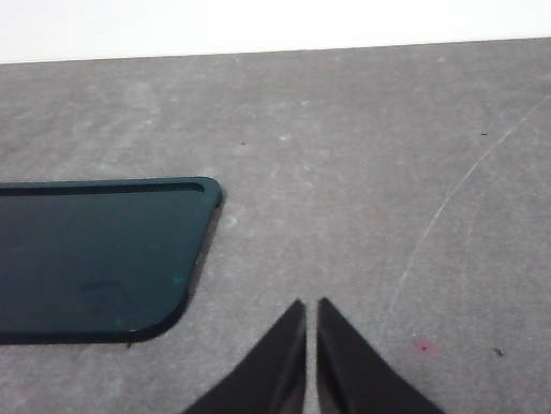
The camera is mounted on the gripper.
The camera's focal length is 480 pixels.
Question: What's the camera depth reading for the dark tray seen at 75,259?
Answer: 34 cm

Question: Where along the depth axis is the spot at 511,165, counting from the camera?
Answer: 39 cm

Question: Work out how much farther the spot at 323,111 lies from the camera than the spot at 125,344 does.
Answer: 24 cm

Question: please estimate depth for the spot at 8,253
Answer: 35 cm

